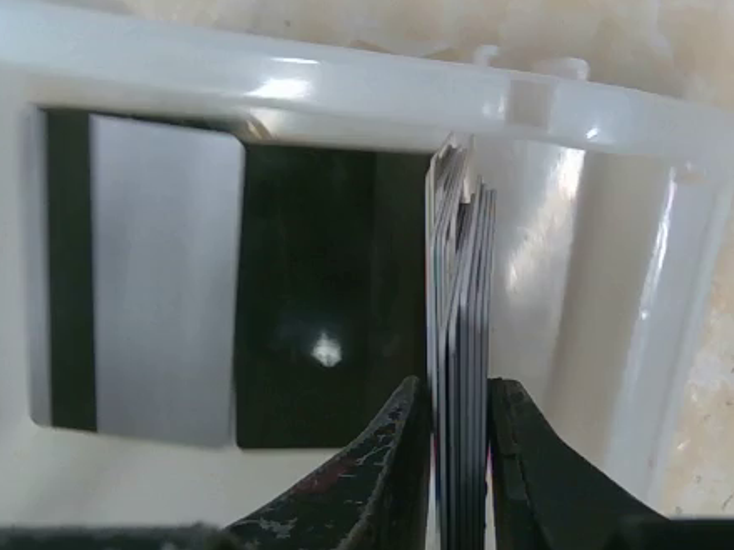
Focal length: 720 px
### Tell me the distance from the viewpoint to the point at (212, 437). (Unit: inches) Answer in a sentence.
The distance between the lens and the point at (212, 437) is 8.7 in.

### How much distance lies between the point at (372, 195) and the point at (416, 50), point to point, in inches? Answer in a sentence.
Measured point to point, the point at (372, 195) and the point at (416, 50) are 1.7 in apart.

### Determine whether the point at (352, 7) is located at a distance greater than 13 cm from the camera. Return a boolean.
true

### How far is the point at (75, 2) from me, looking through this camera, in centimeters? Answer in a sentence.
The point at (75, 2) appears at a camera distance of 21.1 cm.

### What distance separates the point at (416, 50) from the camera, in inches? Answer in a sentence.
From where the picture was taken, the point at (416, 50) is about 7.7 in away.

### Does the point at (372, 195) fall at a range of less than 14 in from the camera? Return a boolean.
true

